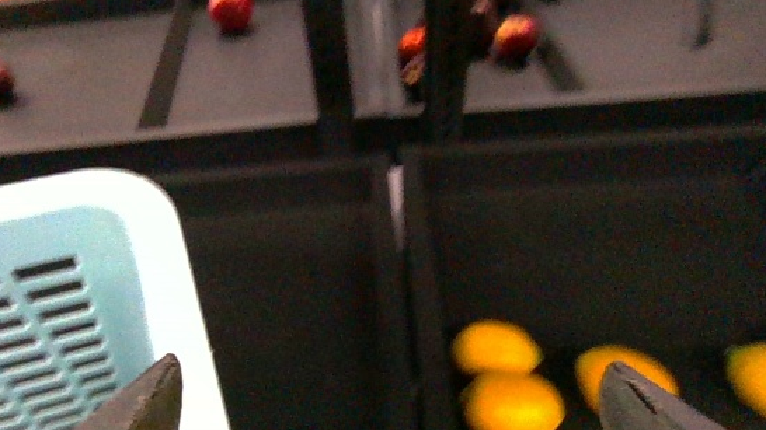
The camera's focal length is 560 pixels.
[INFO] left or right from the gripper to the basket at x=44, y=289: left
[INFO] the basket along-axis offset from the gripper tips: 12 cm
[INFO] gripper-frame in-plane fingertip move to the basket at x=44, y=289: 14 cm left, then 6 cm down
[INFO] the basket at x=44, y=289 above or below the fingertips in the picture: above
